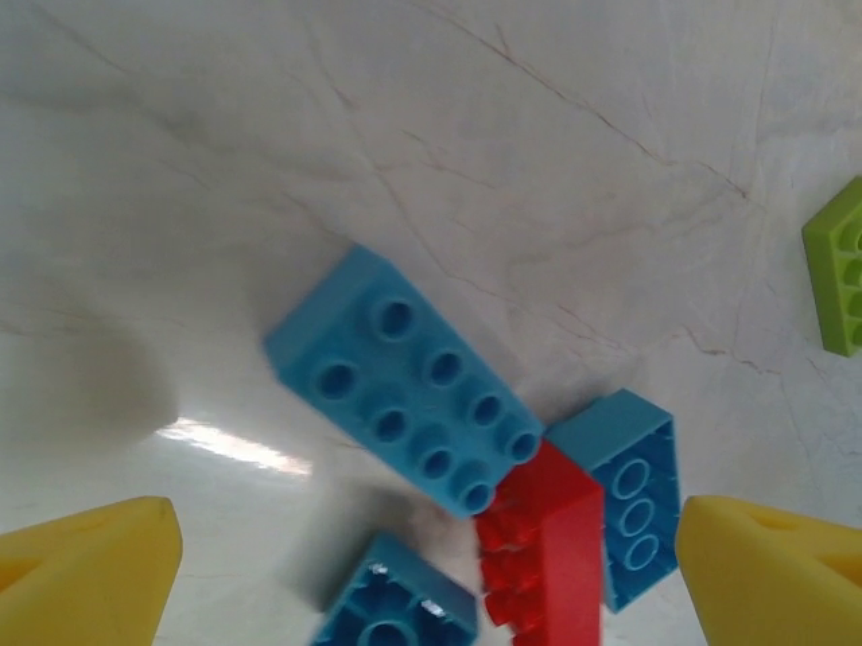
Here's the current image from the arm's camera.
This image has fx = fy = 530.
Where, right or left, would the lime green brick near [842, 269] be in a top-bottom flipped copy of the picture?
right
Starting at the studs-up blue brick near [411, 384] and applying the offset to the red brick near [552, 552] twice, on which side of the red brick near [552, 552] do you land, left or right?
right
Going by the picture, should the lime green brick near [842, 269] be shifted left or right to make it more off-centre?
right
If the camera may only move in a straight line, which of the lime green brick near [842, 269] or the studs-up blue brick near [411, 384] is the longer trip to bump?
the lime green brick
